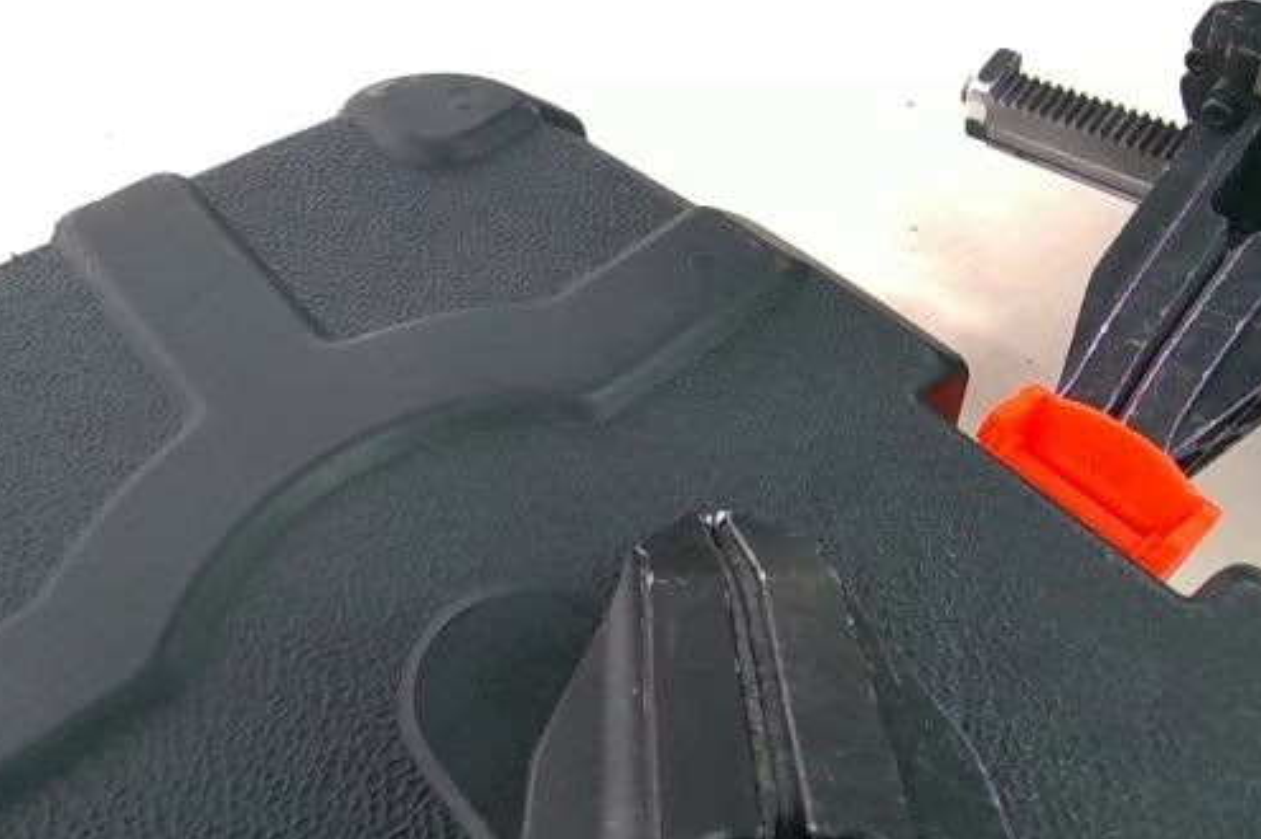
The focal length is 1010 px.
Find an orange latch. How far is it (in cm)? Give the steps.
Location: (1086, 458)
Edge pixels: (1008, 399), (1196, 542)
Apparent span = sqrt((1196 - 1008)**2 + (542 - 399)**2) = 236 px
Real span ~ 2.7 cm
Depth = focal length * real span / apparent span = 1010 * 2.7 / 236 = 11.6 cm
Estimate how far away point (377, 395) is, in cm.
12.3
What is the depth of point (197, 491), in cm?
11.4
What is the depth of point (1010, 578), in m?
0.11
